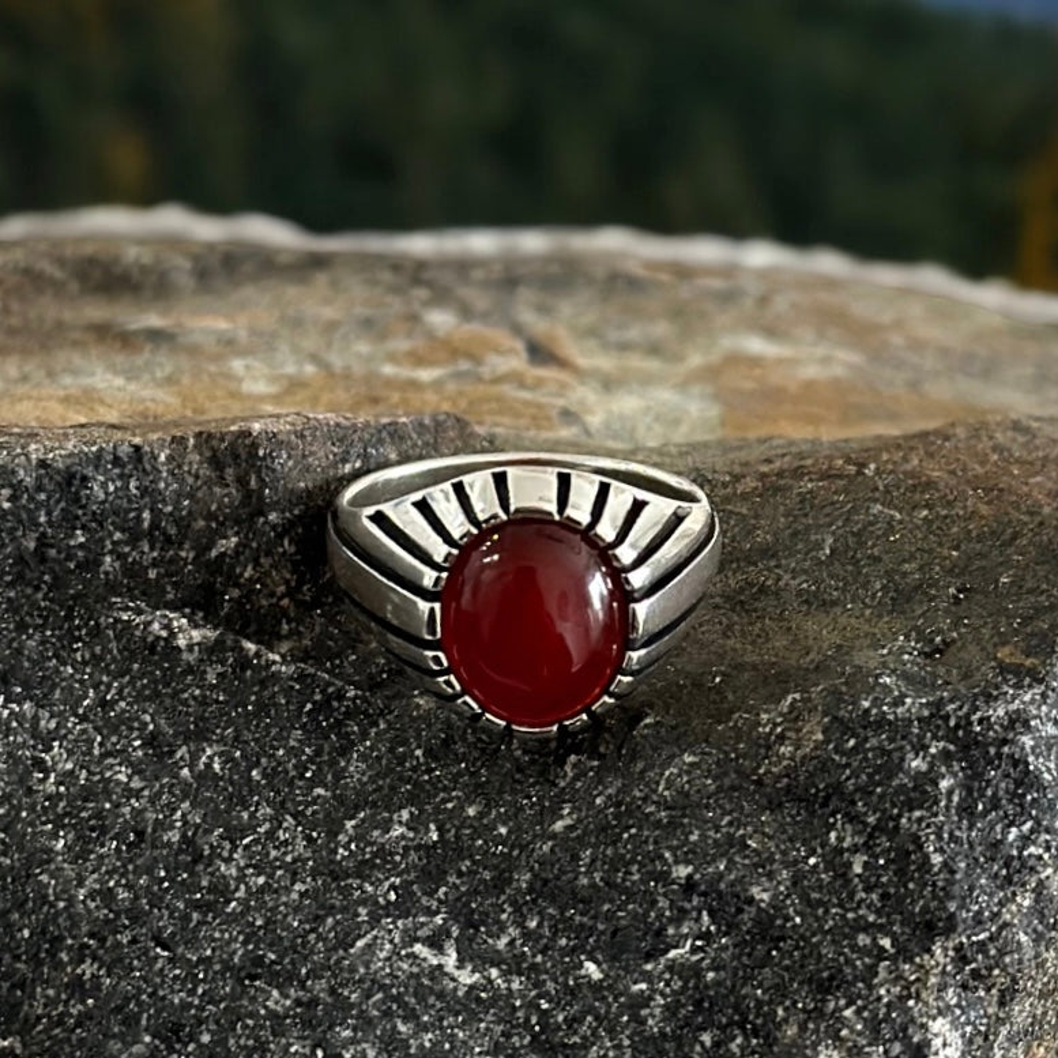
width of the red gemstone in scene (centimetres) = 1.1
the ring @ (526, 578) span across (centimetres) = 2.2
the ring @ (526, 578) depth (from camera) (centimetres) = 13.3
depth at the red gemstone (centimetres) = 13.3
